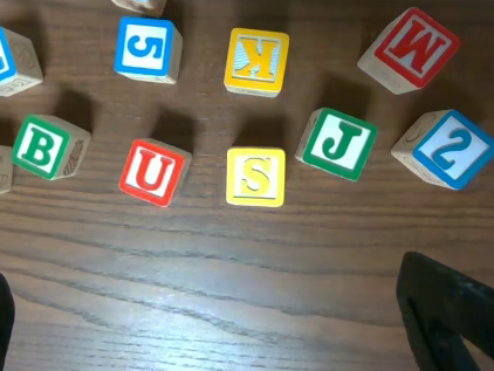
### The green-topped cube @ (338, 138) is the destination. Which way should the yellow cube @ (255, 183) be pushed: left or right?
Right

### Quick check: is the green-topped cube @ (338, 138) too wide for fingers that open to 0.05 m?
No

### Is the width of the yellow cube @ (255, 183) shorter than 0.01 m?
No

